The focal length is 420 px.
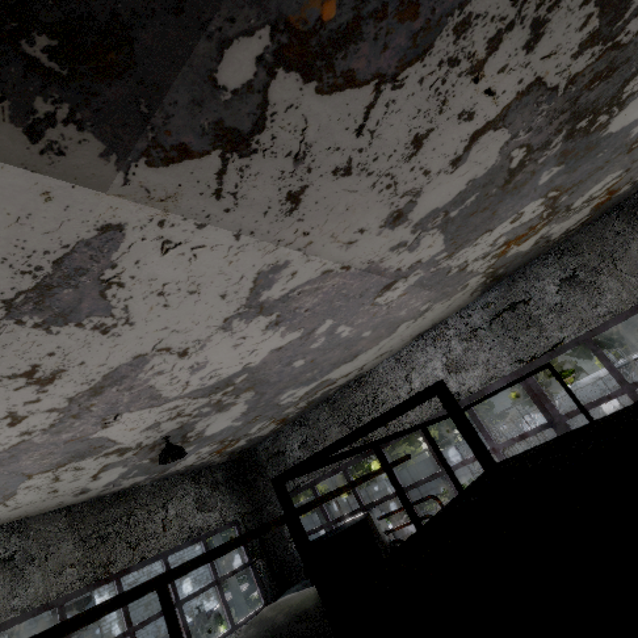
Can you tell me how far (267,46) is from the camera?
2.56m

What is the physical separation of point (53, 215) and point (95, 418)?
4.09 metres

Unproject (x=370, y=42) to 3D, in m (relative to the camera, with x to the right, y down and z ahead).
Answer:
(0.33, -1.85, 2.92)

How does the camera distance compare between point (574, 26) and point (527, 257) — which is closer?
point (574, 26)

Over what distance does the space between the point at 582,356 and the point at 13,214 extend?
48272 mm

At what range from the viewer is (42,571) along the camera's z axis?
8.28m

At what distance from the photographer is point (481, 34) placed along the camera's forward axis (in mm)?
3361

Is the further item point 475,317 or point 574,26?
point 475,317

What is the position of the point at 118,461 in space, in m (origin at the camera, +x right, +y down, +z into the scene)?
(-4.14, 2.95, 8.22)

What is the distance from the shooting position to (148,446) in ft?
27.3

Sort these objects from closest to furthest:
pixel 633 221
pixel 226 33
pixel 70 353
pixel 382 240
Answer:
pixel 226 33, pixel 70 353, pixel 382 240, pixel 633 221

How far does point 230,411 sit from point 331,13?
7604 mm

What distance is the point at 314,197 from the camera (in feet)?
13.2

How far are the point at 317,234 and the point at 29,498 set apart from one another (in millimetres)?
7752

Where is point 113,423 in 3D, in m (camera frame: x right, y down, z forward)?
(-3.30, 1.68, 6.39)

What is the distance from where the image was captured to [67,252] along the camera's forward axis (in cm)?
309

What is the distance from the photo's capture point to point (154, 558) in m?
10.2

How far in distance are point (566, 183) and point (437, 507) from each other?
35.6m

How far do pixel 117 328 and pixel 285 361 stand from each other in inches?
151

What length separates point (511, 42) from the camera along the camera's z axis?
3.59 metres

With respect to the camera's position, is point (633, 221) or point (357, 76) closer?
point (357, 76)

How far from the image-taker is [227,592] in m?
49.7

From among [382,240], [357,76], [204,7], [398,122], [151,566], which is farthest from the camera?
[151,566]
